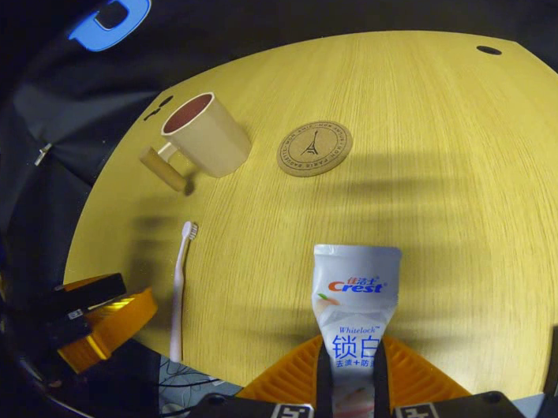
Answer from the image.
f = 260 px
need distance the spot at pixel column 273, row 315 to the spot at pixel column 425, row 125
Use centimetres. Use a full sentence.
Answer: The straight-line distance between the spot at pixel column 273, row 315 and the spot at pixel column 425, row 125 is 29.1 centimetres.
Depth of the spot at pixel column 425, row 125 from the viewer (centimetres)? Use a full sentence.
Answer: In camera coordinates, the spot at pixel column 425, row 125 has a depth of 24.8 centimetres.
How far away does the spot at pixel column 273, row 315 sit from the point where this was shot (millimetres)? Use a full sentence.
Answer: Measured from the camera, the spot at pixel column 273, row 315 is 217 millimetres away.
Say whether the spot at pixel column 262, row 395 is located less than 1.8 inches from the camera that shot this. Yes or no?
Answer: no
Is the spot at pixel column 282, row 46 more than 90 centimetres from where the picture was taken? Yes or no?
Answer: no
